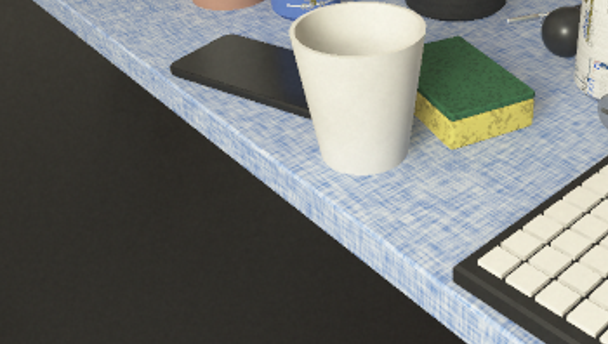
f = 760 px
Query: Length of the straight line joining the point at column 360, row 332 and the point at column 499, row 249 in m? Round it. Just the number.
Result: 1.25
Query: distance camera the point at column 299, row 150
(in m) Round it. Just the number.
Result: 0.53
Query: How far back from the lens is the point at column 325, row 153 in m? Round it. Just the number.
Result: 0.50
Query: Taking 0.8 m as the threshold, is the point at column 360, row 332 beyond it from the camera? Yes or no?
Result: Yes.
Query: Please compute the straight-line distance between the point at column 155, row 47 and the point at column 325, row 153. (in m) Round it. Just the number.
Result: 0.25
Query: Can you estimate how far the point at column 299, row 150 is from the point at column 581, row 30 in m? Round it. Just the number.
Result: 0.23
